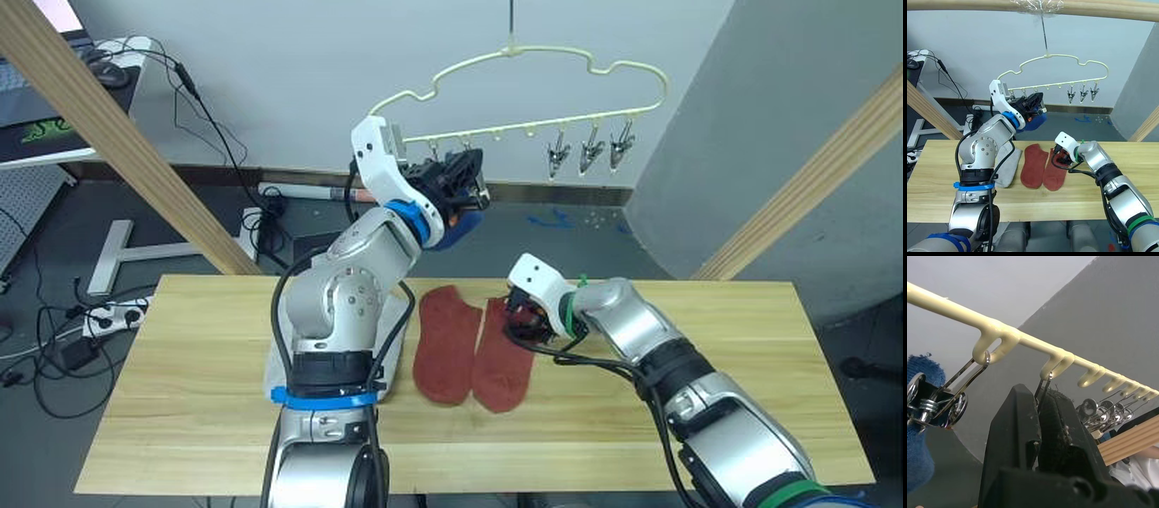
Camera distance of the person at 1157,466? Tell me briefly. In camera coordinates, the person at 1157,466 has a depth of 99.3 centimetres.
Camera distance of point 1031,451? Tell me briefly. In camera coordinates, point 1031,451 has a depth of 6.5 centimetres.
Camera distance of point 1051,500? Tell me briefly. In camera coordinates, point 1051,500 has a depth of 4.4 centimetres.
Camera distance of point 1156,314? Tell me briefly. In camera coordinates, point 1156,314 has a depth of 68.1 centimetres.
